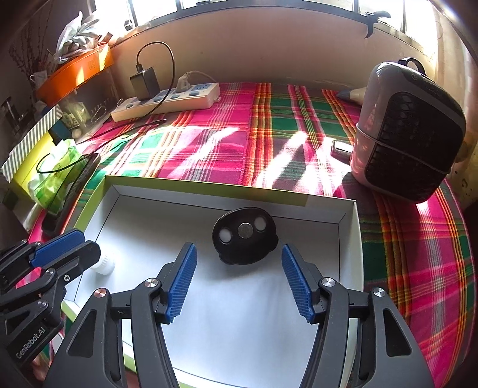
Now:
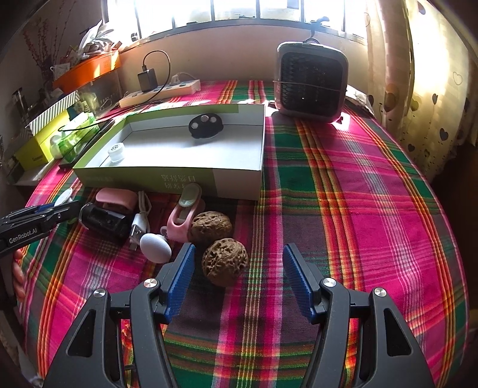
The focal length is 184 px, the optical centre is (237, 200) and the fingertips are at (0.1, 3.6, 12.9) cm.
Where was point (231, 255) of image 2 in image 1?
out of view
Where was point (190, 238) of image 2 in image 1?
out of view
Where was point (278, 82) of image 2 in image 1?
[372, 140]
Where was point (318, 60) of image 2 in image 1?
[439, 118]
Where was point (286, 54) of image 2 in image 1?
[396, 95]
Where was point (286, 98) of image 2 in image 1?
[375, 166]
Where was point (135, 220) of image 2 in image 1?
out of view
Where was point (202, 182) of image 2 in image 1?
out of view
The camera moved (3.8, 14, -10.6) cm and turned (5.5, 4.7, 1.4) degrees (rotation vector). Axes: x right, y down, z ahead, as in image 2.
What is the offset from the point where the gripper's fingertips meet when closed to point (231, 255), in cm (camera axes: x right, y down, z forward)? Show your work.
Match in image 1: out of view, so can't triangulate
Depth by eye ≈ 10.7 cm
Right of the camera = (x - centre x) × depth / focal length = (231 - 237) × 10.7 / 184 = -0.3 cm
Down from the camera = (y - centre y) × depth / focal length = (255 - 200) × 10.7 / 184 = 3.2 cm
Offset = (right, down, depth) - fingertips = (-0.3, 3.2, 10.7) - (0.1, 3.6, 12.9) = (-0.4, -0.4, -2.2) cm
Would the fingertips close on that exact spot? yes
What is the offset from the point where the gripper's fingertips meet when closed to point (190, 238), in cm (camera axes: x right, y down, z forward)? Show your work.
Match in image 1: out of view, so can't triangulate
Depth by eye ≈ 12.8 cm
Right of the camera ≈ -3.4 cm
Down from the camera ≈ 2.8 cm
Offset = (right, down, depth) - fingertips = (-3.4, 2.8, 12.8) - (0.1, 3.6, 12.9) = (-3.5, -0.8, -0.1) cm
Would the fingertips close on that exact spot? maybe
